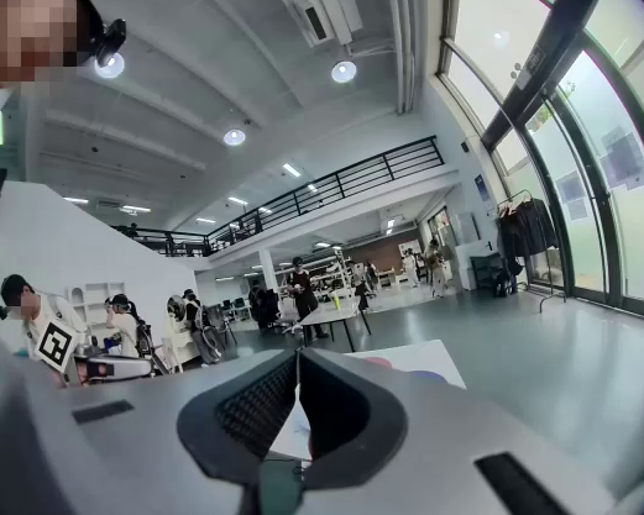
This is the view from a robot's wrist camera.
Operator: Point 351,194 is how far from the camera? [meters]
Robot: 4.51
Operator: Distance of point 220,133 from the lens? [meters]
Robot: 4.65
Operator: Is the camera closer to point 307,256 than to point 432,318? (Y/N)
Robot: N
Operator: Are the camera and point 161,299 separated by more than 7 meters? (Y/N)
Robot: N
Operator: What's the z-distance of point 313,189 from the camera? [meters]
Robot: 5.04
